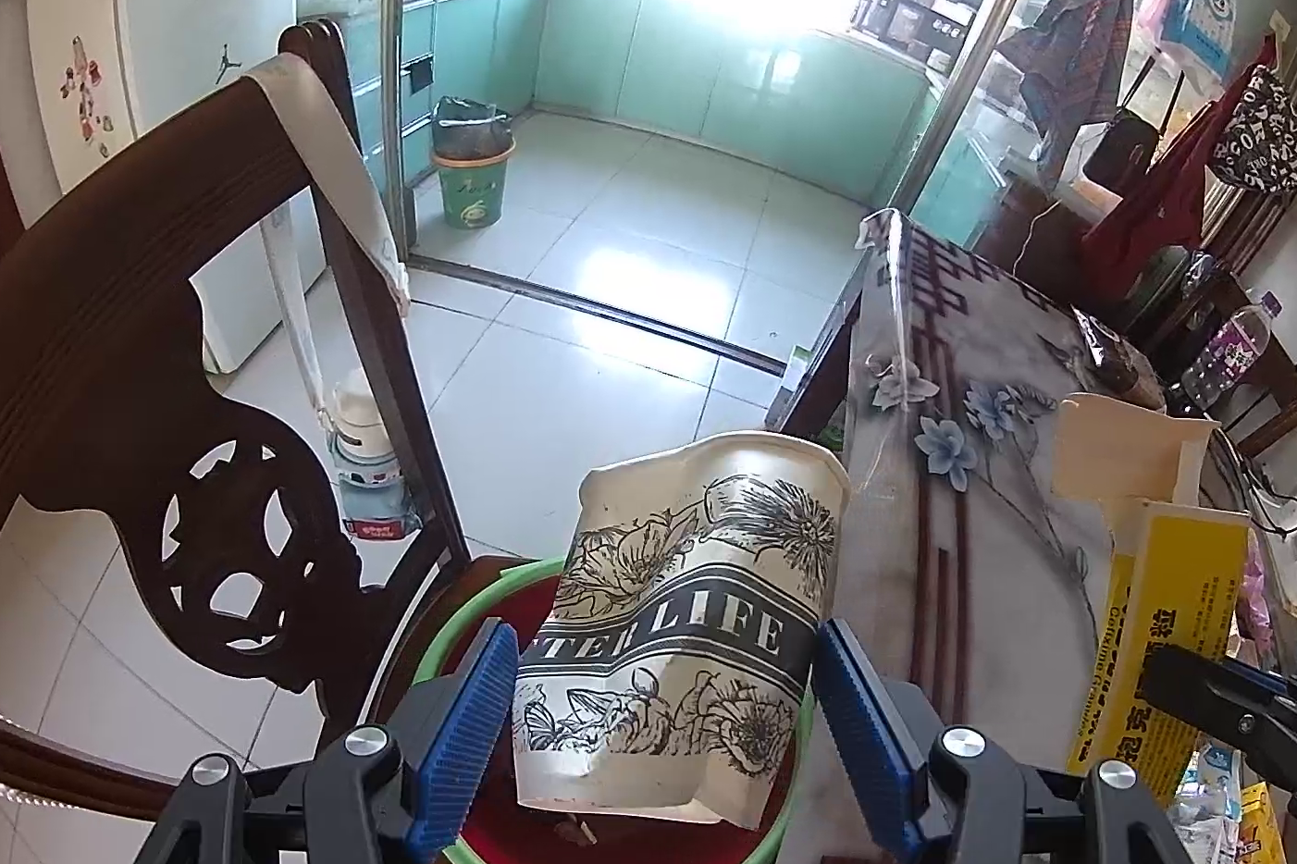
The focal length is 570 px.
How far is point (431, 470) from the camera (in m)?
0.480
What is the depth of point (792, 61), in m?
1.843
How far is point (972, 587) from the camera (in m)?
0.321
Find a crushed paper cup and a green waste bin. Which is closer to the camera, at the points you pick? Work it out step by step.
Crushed paper cup: at (662, 673), depth ≈ 9.6 cm
Green waste bin: at (472, 189), depth ≈ 148.6 cm
Comparison: 9.6 < 148.6
Answer: crushed paper cup
